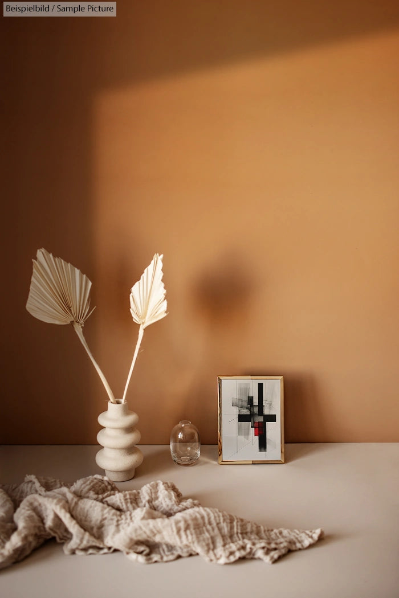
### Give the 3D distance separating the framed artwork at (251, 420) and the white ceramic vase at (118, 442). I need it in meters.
It comes to 0.32 m.

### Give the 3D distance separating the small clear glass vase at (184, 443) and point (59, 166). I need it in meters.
It comes to 0.72 m.

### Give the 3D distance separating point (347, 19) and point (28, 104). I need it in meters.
It comes to 0.78 m.

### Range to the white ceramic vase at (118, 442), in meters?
It's about 1.66 m away.

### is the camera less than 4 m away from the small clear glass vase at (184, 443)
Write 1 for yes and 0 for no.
1

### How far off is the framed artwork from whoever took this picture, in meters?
Depth: 1.78 m.

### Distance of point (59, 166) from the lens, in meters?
Approximately 1.81 m.

